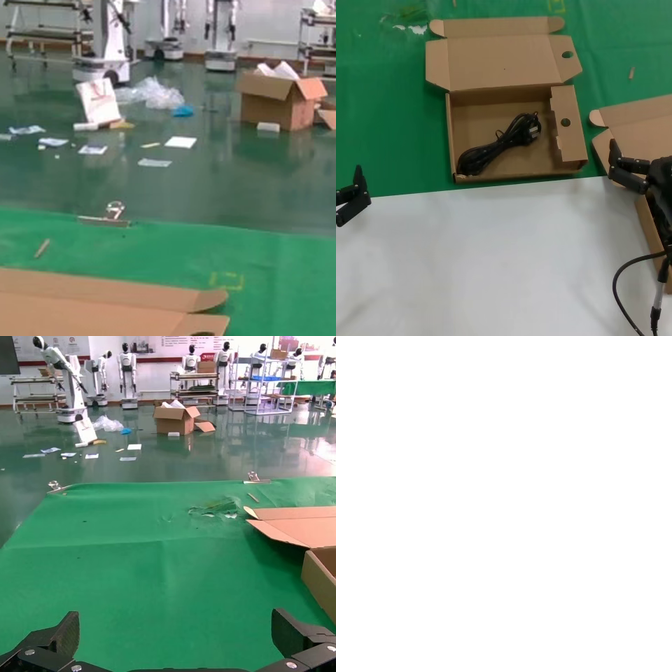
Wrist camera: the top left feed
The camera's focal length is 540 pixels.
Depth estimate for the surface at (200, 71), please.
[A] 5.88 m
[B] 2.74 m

A

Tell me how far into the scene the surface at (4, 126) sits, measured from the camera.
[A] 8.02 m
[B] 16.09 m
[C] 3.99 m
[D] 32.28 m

C

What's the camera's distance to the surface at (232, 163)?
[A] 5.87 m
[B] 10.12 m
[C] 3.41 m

C

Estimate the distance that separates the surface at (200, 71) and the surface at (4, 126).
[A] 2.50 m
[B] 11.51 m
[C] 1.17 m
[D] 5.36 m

A

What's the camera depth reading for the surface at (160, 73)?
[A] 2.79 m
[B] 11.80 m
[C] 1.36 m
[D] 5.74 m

D

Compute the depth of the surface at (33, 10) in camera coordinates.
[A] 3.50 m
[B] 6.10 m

B

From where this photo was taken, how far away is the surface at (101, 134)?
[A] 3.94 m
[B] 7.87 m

A

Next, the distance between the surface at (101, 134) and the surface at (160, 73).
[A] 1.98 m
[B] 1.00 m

A

